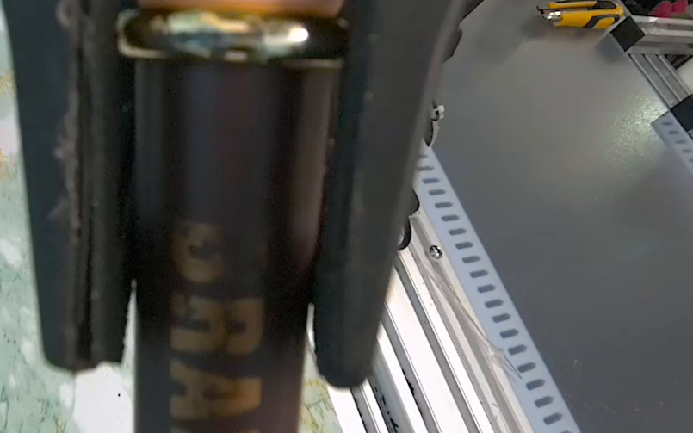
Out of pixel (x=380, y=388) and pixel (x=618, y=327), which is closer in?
In the comparison between pixel (x=380, y=388) and pixel (x=618, y=327), the closer to the camera is pixel (x=380, y=388).
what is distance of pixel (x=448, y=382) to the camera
From the viewpoint of this photo, pixel (x=448, y=382) is 40.5 cm away.
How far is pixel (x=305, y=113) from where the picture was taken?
The depth of pixel (x=305, y=113) is 6.2 cm.
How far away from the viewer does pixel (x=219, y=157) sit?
From where the picture was taken, pixel (x=219, y=157) is about 6.0 cm away.
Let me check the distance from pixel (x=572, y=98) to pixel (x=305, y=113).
The actual distance between pixel (x=572, y=98) and pixel (x=305, y=113) is close to 64.6 cm.
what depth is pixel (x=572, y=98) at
The range from the camera to pixel (x=572, y=98) is 66.0 cm.
